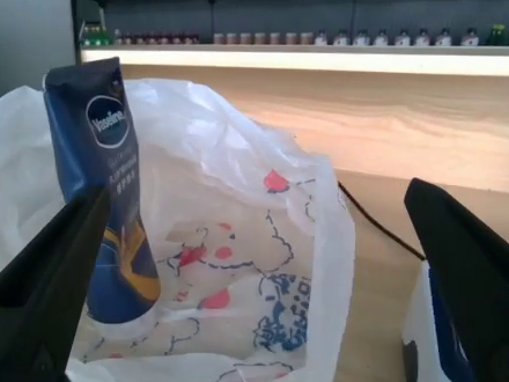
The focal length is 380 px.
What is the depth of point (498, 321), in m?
0.078
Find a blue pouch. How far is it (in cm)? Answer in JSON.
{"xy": [91, 126], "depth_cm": 21.4}
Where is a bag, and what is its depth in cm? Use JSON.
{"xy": [249, 223], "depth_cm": 37.5}
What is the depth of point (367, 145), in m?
0.534
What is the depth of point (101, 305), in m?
0.251
